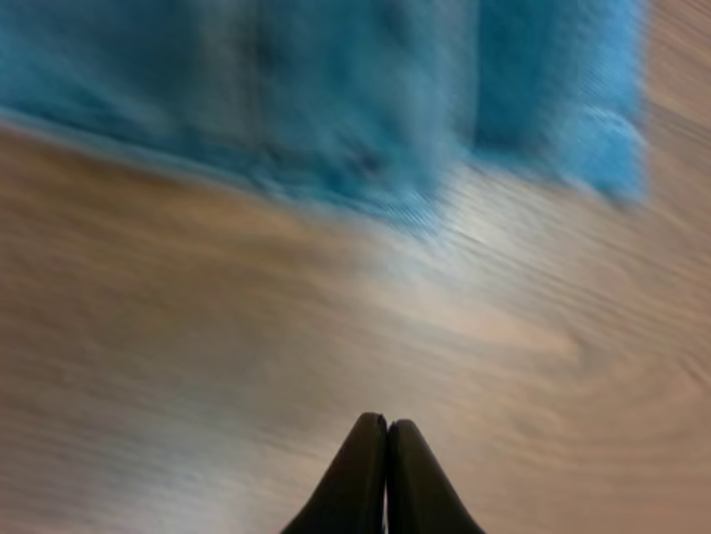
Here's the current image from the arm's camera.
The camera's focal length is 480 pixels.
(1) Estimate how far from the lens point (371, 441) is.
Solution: about 7.9 centimetres
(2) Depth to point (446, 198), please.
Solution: about 15.9 centimetres
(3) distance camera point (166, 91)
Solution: about 14.6 centimetres
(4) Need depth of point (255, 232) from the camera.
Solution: about 15.6 centimetres
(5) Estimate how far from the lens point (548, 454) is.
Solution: about 17.8 centimetres
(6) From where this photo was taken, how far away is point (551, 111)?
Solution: about 15.7 centimetres
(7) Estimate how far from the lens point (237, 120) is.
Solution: about 14.9 centimetres
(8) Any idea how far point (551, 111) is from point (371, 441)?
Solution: about 12.9 centimetres
